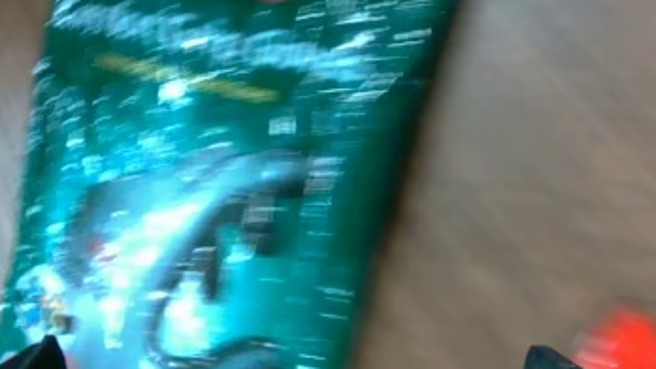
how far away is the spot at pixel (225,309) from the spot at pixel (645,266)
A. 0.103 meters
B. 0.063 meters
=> A
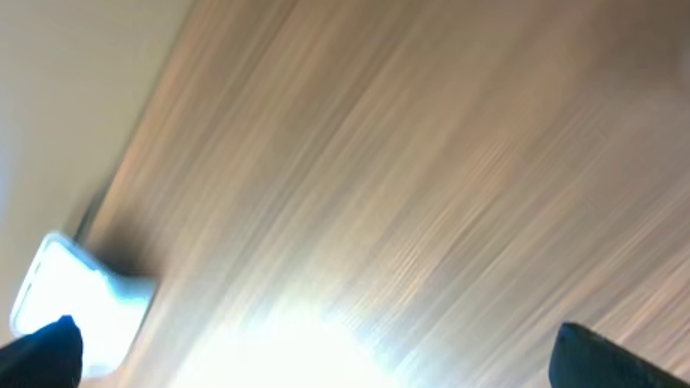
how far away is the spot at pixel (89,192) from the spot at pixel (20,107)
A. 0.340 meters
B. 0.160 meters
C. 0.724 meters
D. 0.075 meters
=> B
